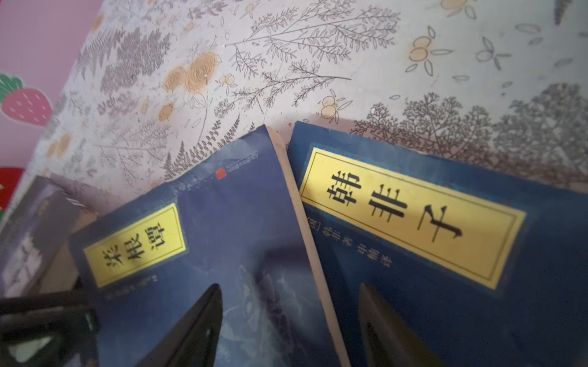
how wide would u say the yellow label @ (456, 228) is
Measure in centimetres. 3.0 centimeters
Looking at this photo, what's the depth of the yellow label @ (456, 228) in centimetres? 8.7 centimeters
How long would a straight line from the yellow label @ (456, 228) to the book @ (217, 227) be in centimetres? 12.0 centimeters
